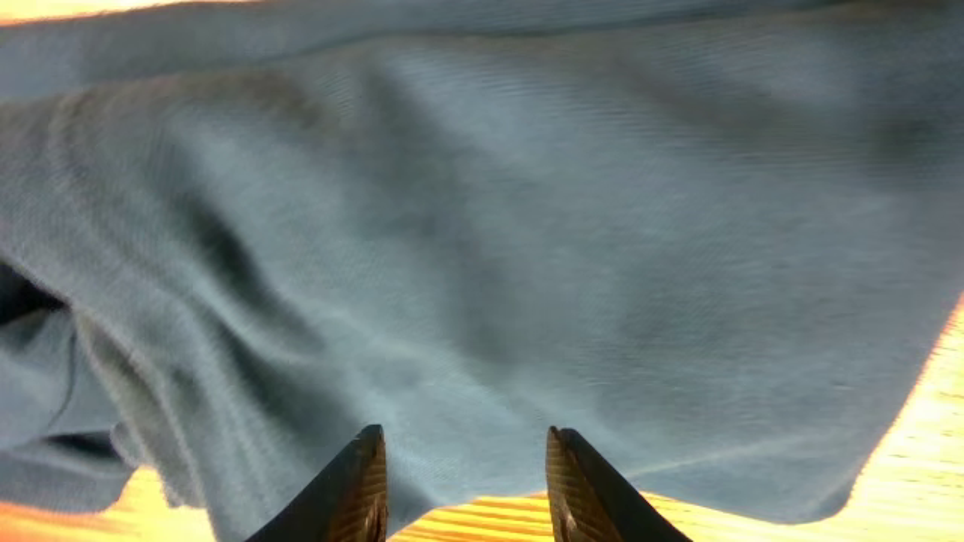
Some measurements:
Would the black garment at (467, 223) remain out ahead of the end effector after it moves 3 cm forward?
Yes
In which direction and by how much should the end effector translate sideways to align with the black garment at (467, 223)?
Left by 0.3 cm
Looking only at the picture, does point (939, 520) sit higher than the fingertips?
No
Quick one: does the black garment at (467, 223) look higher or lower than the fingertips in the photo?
Higher
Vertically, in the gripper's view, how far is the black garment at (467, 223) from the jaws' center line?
Up by 2.5 cm
